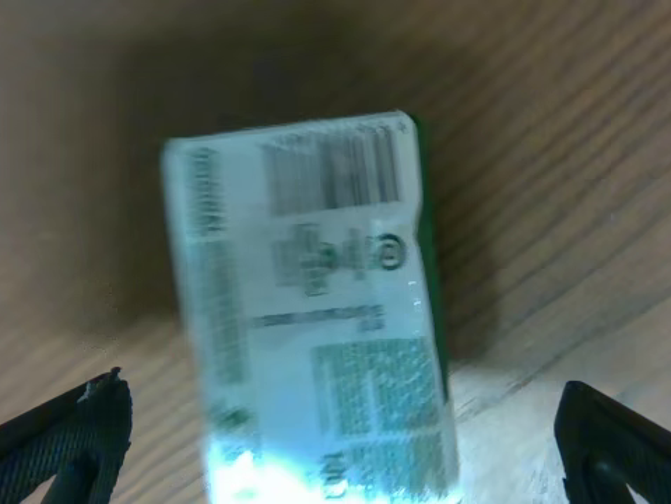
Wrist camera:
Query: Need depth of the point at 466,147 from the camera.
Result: Around 11.2 centimeters.
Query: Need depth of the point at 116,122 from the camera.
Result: Around 11.7 centimeters.
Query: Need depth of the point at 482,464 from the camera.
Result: Around 12.2 centimeters.
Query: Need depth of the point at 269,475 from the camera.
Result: Around 8.9 centimeters.
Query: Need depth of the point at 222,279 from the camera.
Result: Around 8.7 centimeters.
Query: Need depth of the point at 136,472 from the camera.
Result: Around 12.9 centimeters.
